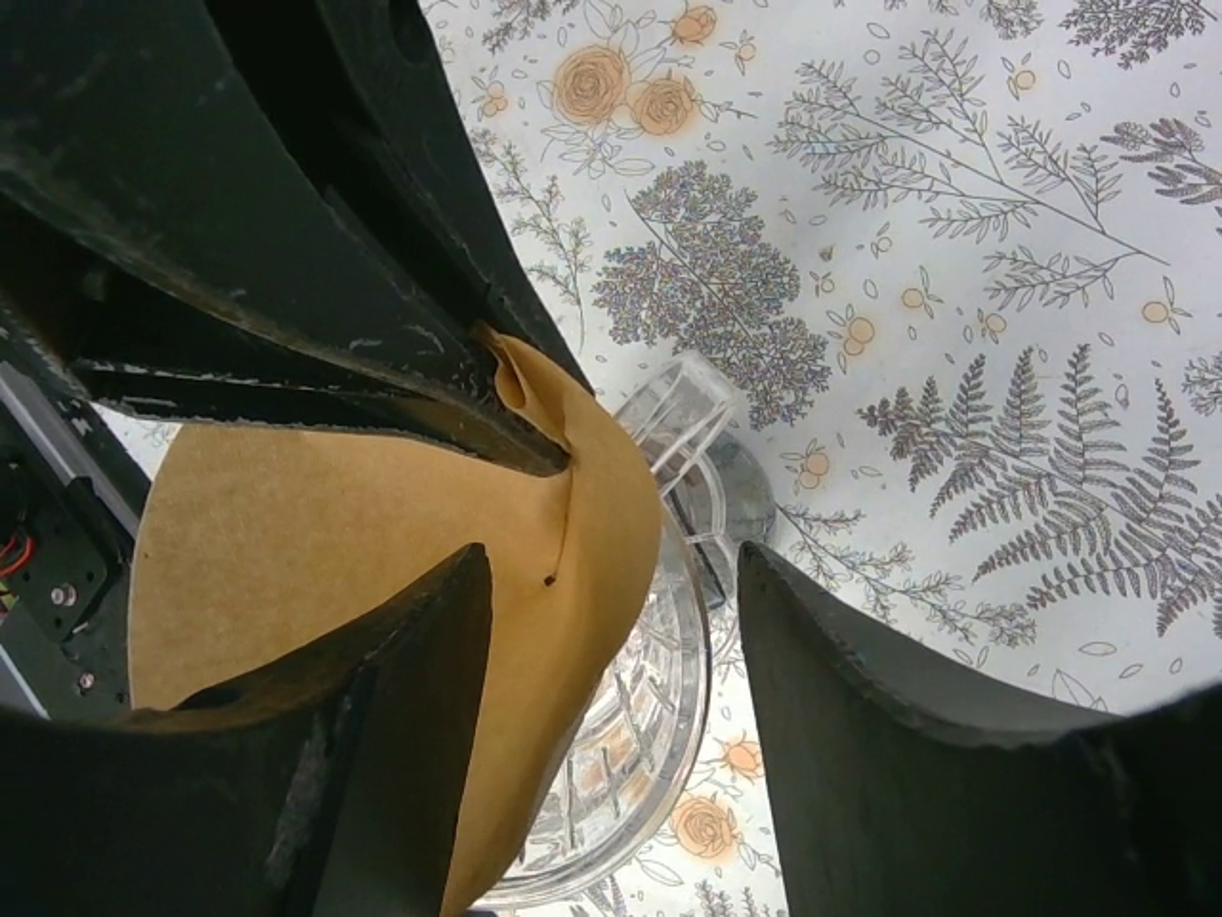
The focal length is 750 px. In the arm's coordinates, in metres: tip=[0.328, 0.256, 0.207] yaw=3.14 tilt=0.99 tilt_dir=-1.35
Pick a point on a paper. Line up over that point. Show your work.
Paper: pixel (277, 533)
Spot straight below the gripper: (609, 564)
Offset right in the picture ≈ -0.054 m
Offset up in the picture ≈ 0.007 m
Picture right, in the arm's axes = (cos(yaw), sin(yaw)) = (cos(3.14), sin(3.14)) = (-1.000, 0.002)
Picture up, in the arm's axes = (-sin(yaw), cos(yaw)) = (-0.002, -1.000)
Move = offset right × picture right + offset up × picture up = -0.054 × (-1.000, 0.002) + 0.007 × (-0.002, -1.000) = (0.054, -0.007) m
New position = tip + move = (0.328, 0.256) + (0.054, -0.007) = (0.382, 0.249) m
Distance to move = √(0.054² + (-0.007)²) = 0.054 m
Already lined up (within 0.02 m)? 0.054 ≥ 0.02, so no
